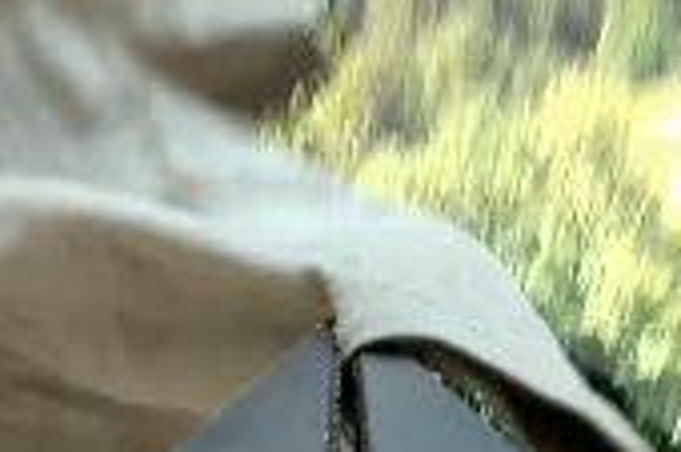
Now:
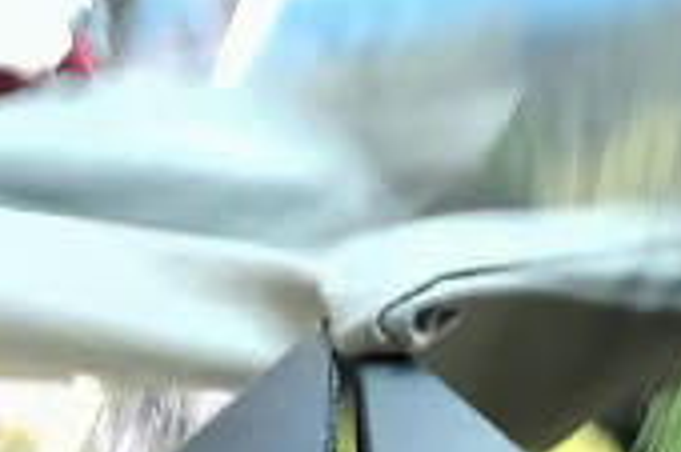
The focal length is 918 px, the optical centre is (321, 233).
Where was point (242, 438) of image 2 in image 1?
on the gripper
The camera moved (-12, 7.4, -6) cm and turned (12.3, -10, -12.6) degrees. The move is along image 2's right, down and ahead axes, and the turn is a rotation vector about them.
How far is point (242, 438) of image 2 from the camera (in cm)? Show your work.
Match in image 1: it moves with the camera, so can't triangulate
Depth by eye ≈ 11.6 cm
